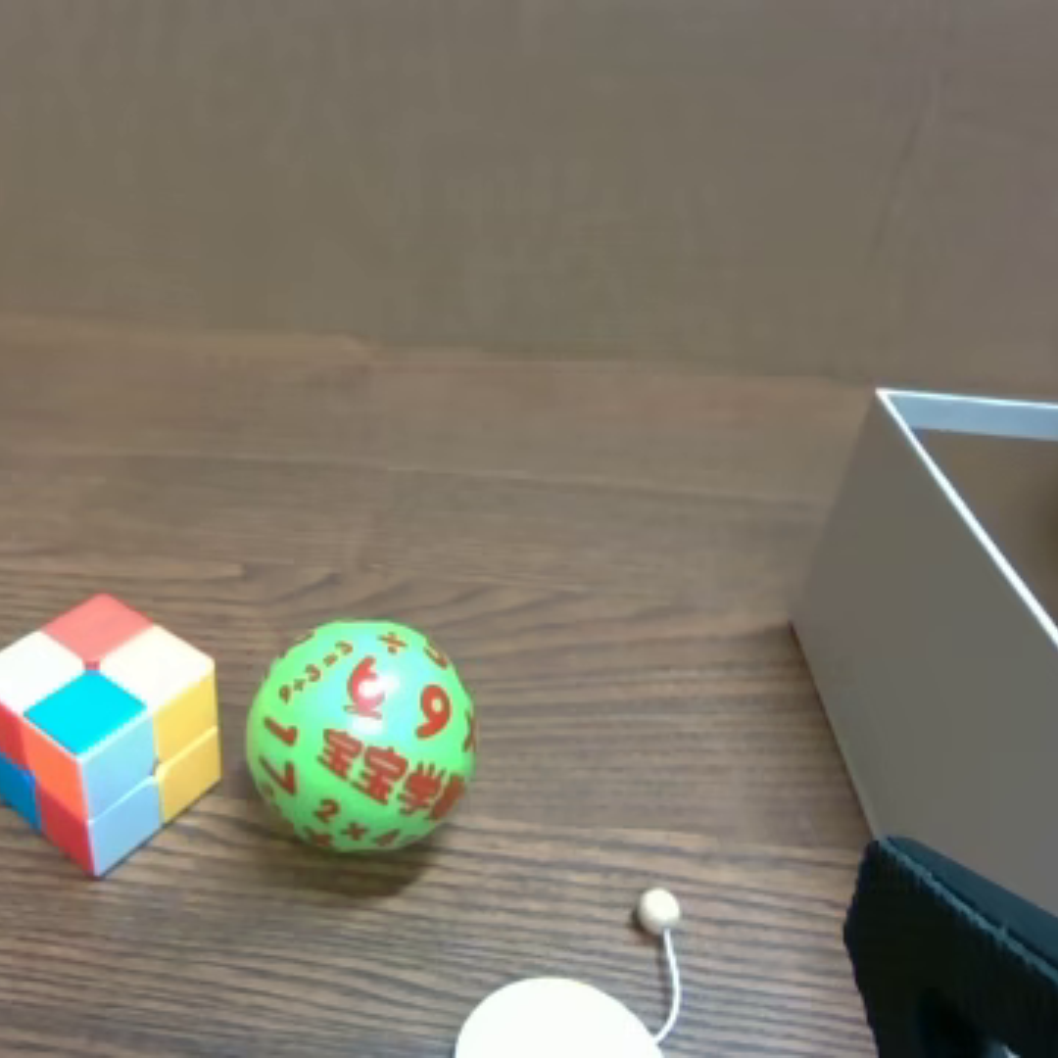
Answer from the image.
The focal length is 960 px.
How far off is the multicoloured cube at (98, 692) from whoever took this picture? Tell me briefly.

That's 26.1 centimetres.

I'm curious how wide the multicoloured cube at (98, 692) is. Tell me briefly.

Around 7.0 centimetres across.

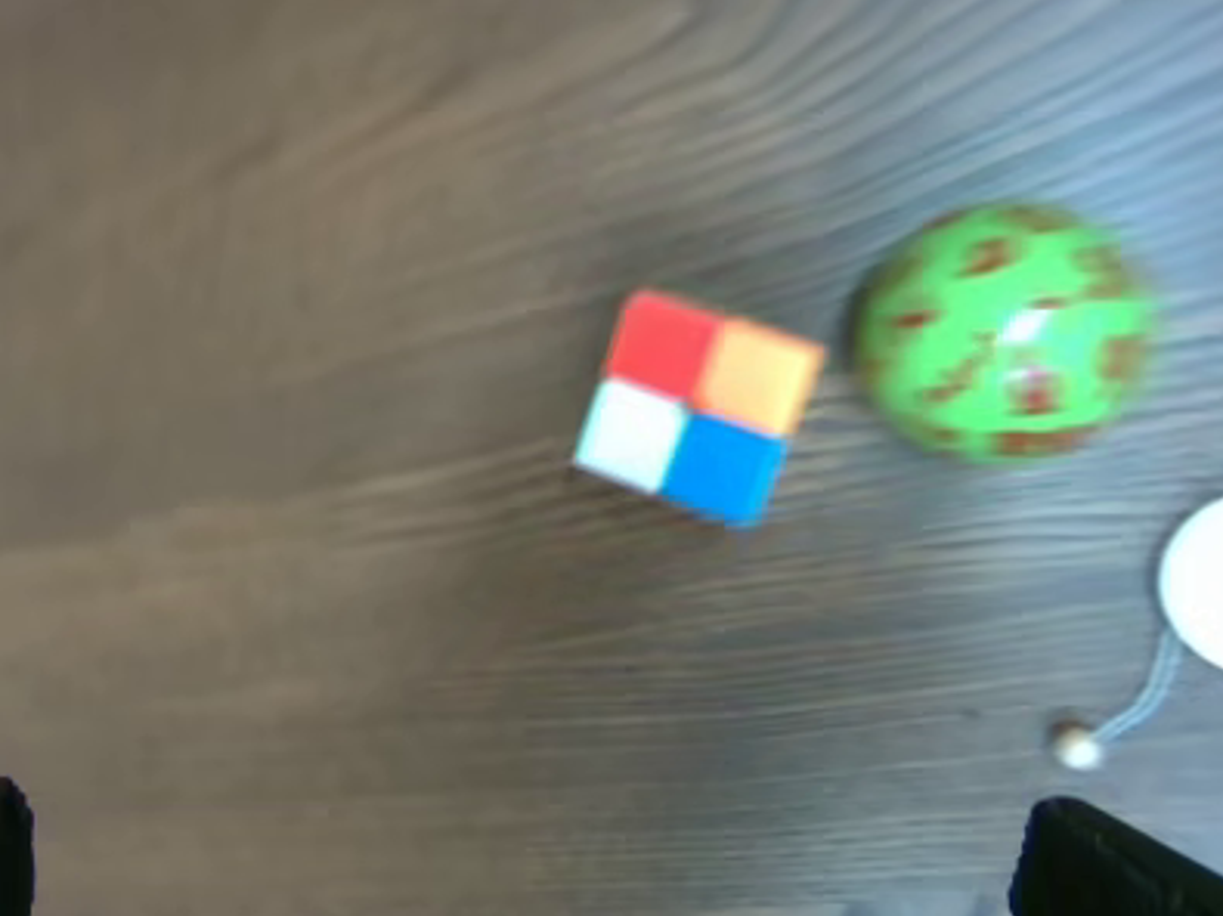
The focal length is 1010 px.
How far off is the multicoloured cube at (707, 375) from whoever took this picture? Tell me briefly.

That's 25.9 centimetres.

